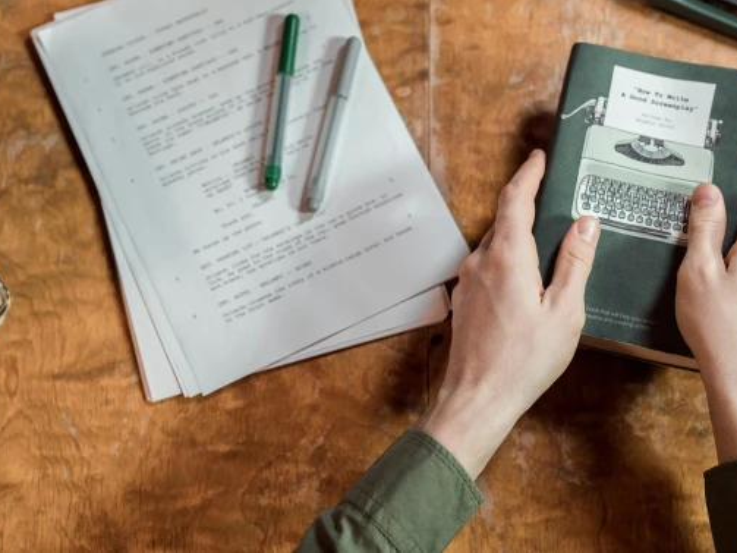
End to end, the green pen seen at (x=280, y=103) spans about 13 cm.
The width across the green pen seen at (x=280, y=103) works out to 1 cm.
The longest side of the grey pen seen at (x=333, y=126) is approximately 13 cm.
